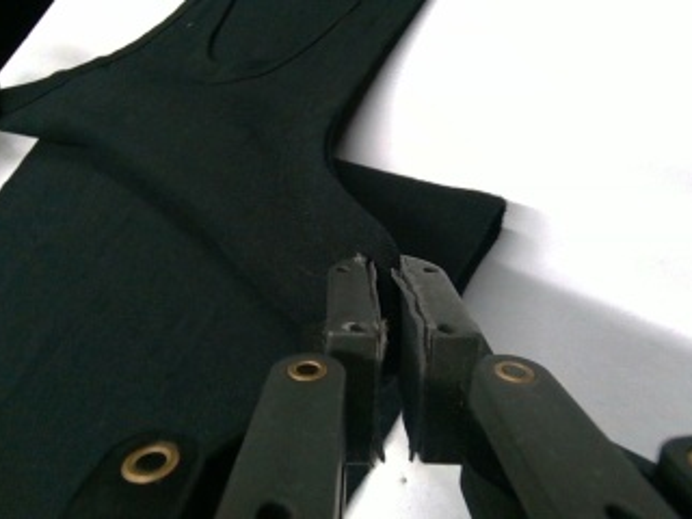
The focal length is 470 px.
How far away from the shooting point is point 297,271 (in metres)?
0.174

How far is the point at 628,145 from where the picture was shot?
0.143 meters

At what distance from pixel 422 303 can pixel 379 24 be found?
179mm

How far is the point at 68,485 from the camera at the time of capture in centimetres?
18.7

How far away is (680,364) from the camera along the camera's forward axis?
115 millimetres

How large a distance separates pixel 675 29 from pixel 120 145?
26.7cm

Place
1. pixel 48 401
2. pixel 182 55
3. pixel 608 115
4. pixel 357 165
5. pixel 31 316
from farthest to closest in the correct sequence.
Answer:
pixel 182 55, pixel 31 316, pixel 48 401, pixel 357 165, pixel 608 115

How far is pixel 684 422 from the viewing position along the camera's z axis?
11.0 centimetres

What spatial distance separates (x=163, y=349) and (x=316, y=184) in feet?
0.313

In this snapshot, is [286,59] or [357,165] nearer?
[357,165]

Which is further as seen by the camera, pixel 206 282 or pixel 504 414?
pixel 206 282

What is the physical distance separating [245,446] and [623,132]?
0.479 feet

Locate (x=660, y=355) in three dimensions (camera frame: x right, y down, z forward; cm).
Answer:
(7.8, 2.4, 11.8)

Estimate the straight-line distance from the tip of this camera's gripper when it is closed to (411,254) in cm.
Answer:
4.0

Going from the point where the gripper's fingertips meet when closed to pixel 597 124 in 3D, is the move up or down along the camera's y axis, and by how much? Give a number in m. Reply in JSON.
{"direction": "up", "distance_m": 0.050}

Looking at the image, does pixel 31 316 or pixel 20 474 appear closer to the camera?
pixel 20 474

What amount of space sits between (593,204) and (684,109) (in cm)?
3.8

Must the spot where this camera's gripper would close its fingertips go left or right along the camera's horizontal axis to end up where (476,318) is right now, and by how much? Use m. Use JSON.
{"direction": "right", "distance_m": 0.034}

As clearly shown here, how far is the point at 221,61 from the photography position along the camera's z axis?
0.272 meters

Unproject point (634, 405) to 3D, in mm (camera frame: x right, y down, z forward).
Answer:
(71, 36, 116)

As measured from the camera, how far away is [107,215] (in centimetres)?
26.7

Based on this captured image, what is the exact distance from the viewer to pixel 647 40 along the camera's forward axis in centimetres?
15.5

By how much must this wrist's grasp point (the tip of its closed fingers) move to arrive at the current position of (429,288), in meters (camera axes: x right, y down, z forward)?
(0.010, -0.001, -0.021)

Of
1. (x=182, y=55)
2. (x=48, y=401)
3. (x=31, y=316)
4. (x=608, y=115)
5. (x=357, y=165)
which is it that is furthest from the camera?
(x=182, y=55)

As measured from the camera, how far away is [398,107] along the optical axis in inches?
7.68

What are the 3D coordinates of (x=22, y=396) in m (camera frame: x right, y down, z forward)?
(-0.162, 0.069, 0.230)

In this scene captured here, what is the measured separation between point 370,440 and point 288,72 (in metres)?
0.202
